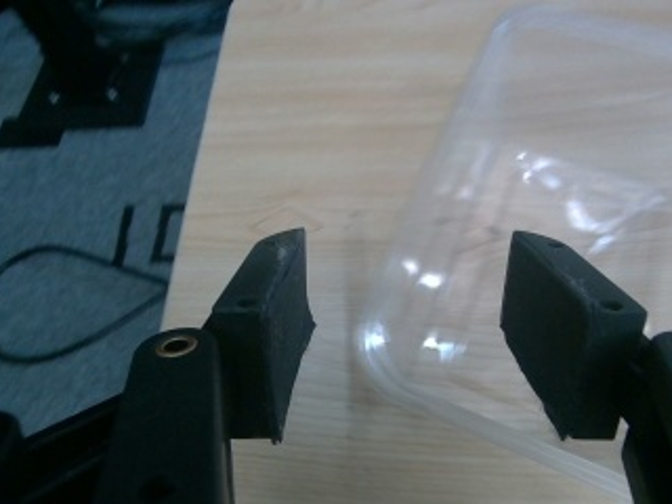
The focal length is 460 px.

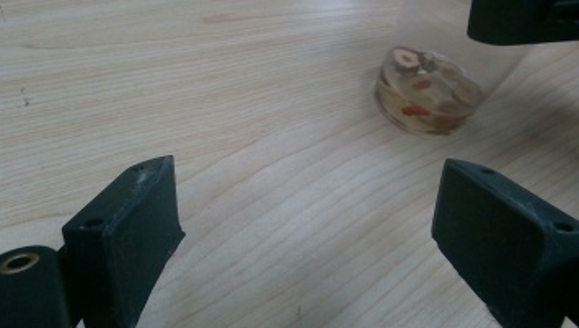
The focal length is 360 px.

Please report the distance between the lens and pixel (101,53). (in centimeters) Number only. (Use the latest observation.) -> 17.4
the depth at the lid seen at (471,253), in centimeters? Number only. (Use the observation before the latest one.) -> 19.9
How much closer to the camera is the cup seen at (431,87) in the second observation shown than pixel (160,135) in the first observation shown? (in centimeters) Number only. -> 97.0
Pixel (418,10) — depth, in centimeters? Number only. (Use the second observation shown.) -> 15.5
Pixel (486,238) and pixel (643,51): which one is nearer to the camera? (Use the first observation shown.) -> pixel (486,238)
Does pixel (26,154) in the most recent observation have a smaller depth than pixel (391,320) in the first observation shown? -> yes
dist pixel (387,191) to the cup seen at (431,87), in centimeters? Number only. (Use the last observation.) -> 5.5
